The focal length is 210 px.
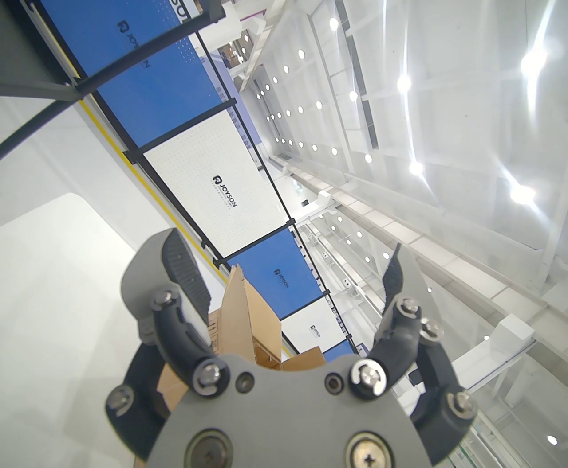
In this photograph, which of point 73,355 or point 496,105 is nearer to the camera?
point 73,355

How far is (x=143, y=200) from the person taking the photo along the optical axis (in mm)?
1901

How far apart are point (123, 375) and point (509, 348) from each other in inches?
363.21

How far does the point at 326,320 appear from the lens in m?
3.82

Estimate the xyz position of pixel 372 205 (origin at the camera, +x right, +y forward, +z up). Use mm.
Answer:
(3930, 10135, 1354)

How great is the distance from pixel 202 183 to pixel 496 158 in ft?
22.16

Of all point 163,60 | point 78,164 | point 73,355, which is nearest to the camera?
point 73,355

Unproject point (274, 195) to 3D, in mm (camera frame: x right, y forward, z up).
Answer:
(-185, 2607, 473)

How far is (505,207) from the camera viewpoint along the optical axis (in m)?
5.41

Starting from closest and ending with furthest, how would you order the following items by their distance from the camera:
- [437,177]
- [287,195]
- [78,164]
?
[78,164] < [437,177] < [287,195]

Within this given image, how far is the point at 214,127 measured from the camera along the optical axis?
2.09 metres

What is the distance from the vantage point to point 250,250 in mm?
2839

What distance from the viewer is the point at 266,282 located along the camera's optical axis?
3136 millimetres

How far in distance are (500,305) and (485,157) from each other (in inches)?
177.60

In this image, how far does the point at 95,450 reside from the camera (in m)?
0.22

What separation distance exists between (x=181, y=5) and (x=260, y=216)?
200.4 centimetres

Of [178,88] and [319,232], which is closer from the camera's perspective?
[178,88]

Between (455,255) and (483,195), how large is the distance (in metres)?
2.58

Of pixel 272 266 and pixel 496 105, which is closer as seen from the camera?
pixel 272 266

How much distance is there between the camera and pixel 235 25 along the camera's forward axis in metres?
6.33

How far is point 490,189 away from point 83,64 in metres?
8.20

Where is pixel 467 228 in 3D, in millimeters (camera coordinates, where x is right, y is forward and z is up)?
(5804, 6720, 183)

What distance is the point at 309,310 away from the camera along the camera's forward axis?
359.6 centimetres
